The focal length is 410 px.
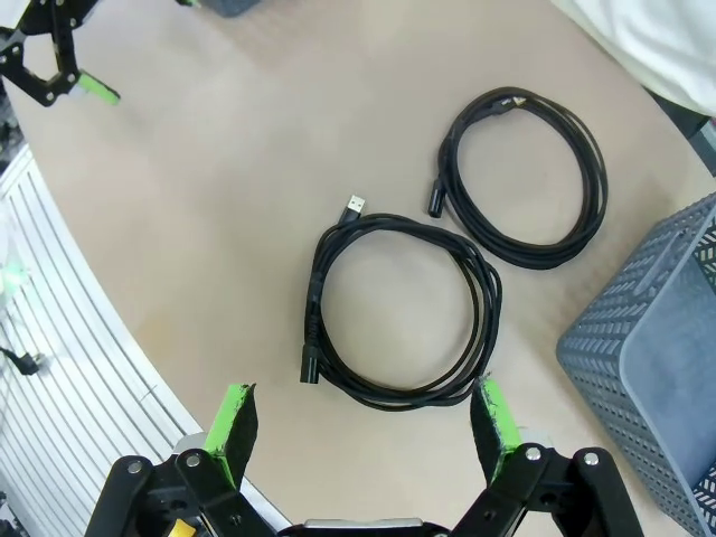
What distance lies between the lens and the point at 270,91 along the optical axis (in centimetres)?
37.0

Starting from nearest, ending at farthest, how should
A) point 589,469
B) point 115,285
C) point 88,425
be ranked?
point 589,469
point 115,285
point 88,425

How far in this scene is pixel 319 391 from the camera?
339 mm

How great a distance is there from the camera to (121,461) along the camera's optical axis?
0.274ft

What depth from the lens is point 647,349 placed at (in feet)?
1.06

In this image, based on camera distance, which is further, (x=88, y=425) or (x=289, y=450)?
(x=88, y=425)

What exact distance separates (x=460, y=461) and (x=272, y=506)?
178mm

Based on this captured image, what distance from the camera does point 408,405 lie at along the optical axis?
33.2cm

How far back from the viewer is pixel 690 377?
31.6 centimetres

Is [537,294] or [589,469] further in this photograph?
[537,294]

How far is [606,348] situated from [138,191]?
0.43m

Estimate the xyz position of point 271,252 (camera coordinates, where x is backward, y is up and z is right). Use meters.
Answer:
(-0.353, 0.022, -0.076)

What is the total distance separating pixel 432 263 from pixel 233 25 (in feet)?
1.13

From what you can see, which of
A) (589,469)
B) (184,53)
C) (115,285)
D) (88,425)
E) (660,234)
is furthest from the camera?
(88,425)

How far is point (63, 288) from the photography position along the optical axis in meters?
0.51

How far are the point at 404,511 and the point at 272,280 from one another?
0.24 m

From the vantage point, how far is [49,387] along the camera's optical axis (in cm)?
49.6

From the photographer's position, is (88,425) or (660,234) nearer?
(660,234)

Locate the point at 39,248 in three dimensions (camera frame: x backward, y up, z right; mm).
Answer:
(-522, 46, -524)

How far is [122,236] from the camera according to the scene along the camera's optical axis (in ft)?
1.19

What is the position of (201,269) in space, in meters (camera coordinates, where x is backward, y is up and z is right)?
(-0.354, 0.007, -0.143)

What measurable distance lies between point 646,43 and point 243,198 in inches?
18.33

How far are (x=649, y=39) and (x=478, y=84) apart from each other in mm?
219
